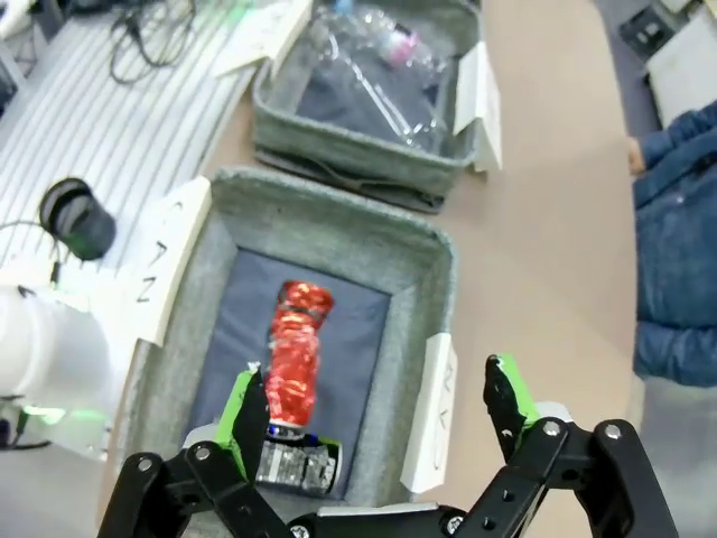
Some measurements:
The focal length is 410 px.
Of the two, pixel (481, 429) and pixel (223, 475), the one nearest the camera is pixel (223, 475).
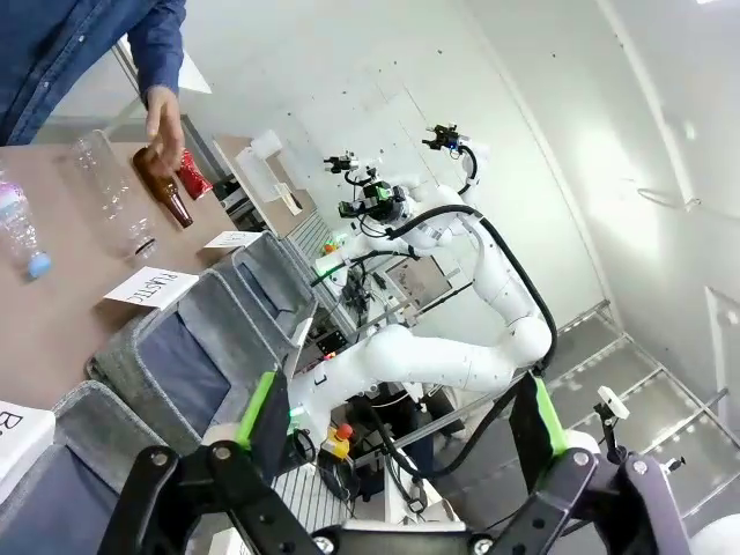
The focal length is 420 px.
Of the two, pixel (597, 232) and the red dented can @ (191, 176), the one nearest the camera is the red dented can @ (191, 176).
